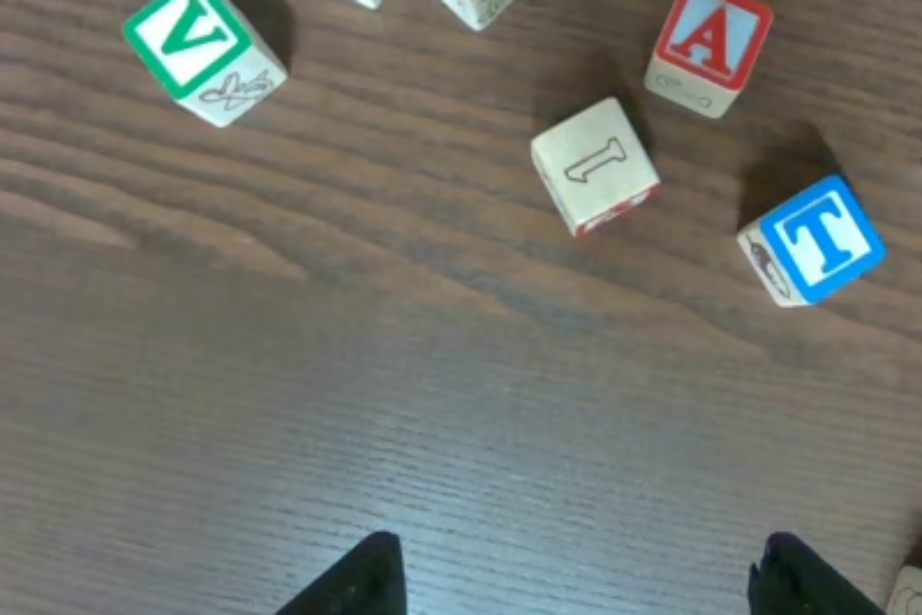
[INFO] width (the wooden cube located at <592, 160>): 1.2 in
[INFO] the wooden cube located at <592, 160> depth (from camera): 8.9 in
